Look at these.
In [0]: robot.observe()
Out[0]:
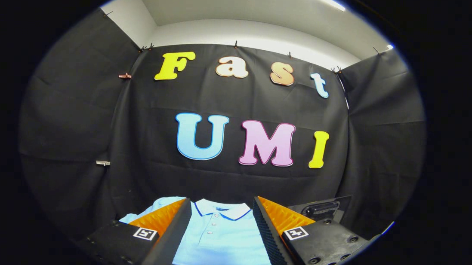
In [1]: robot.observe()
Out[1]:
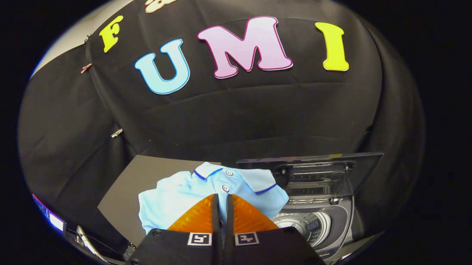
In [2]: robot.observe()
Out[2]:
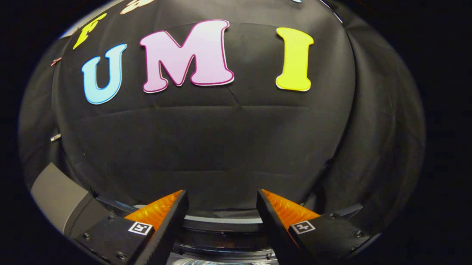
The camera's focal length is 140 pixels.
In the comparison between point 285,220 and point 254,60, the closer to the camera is point 285,220.
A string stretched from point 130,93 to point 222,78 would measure 42 centimetres.
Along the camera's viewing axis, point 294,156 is 66 centimetres out.
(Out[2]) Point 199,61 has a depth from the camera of 45 centimetres.
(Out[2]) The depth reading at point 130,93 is 47 centimetres.
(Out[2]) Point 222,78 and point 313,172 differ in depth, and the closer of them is point 222,78.
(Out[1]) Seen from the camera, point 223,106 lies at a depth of 73 centimetres.
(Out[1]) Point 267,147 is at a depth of 89 centimetres.
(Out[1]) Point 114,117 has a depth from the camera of 78 centimetres.
